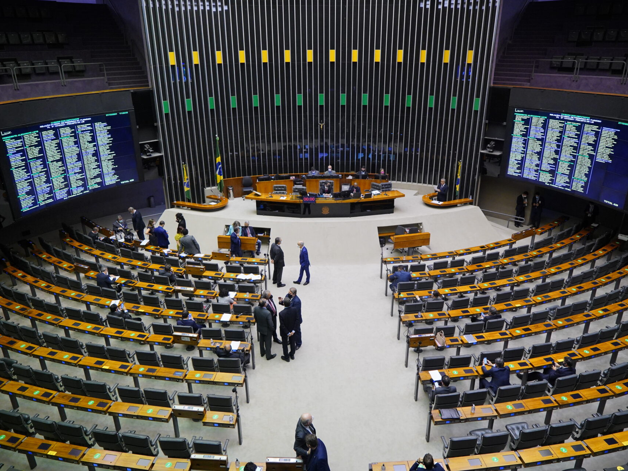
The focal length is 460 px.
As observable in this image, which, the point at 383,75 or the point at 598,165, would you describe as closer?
the point at 598,165

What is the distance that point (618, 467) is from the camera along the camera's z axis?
5974 millimetres

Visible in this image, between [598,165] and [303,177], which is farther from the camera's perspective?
[303,177]

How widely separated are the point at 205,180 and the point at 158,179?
230 cm

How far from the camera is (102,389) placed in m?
7.49

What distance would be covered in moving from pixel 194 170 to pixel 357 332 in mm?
10546

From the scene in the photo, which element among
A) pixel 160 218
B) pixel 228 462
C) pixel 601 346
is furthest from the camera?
pixel 160 218

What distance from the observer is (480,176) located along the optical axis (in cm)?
1761

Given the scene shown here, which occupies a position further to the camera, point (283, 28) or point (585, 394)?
point (283, 28)

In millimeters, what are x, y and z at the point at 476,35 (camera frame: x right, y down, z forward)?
(5905, -7287, 16454)

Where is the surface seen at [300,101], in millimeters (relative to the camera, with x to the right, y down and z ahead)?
(-544, -5444, 18506)

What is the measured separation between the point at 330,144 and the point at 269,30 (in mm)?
4944

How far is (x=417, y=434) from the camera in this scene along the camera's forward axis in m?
7.42

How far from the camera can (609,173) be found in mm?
12498

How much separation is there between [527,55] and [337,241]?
34.6 feet

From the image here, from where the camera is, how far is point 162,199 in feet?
65.5

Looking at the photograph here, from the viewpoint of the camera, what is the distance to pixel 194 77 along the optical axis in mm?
17049

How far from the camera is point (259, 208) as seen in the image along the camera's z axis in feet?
51.3

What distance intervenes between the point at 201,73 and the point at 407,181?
9148mm

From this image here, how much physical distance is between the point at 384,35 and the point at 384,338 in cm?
1270

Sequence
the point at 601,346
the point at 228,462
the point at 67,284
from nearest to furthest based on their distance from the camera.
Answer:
the point at 228,462
the point at 601,346
the point at 67,284

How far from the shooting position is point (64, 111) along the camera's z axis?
43.1 ft

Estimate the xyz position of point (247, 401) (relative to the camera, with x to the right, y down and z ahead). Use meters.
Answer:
(-1.19, 2.96, 8.19)
